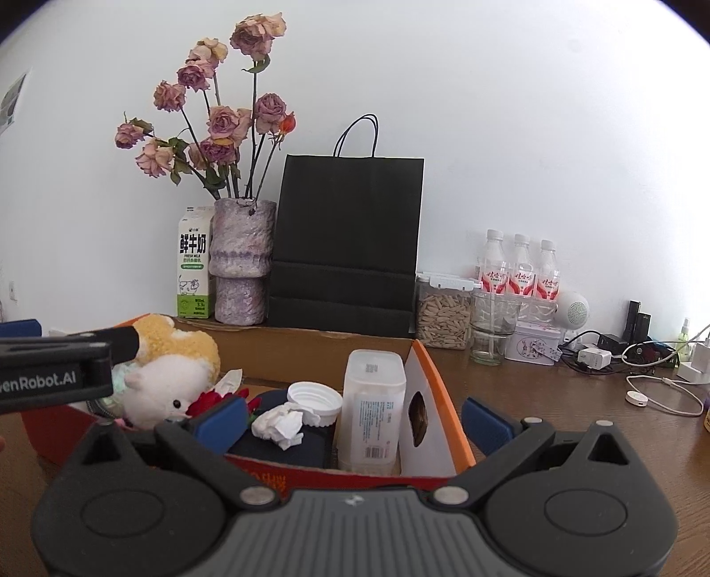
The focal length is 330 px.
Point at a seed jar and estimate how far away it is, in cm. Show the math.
Location: (443, 310)
Endpoints: (417, 308), (471, 314)
Size in the image = √((471 − 417)² + (314 − 308)²) = 54 px
Real size ≈ 9.5 cm
Depth = focal length × real size ÷ size in the image = 330 × 9.5 ÷ 54 = 58.1 cm
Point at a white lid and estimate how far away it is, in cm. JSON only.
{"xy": [315, 397], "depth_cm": 22.9}
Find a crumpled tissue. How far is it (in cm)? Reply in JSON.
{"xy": [280, 423], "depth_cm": 17.8}
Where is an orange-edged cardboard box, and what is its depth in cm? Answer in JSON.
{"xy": [437, 390], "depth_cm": 22.8}
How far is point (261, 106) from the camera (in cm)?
43.8
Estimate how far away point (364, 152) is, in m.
0.595
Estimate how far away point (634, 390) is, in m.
0.393
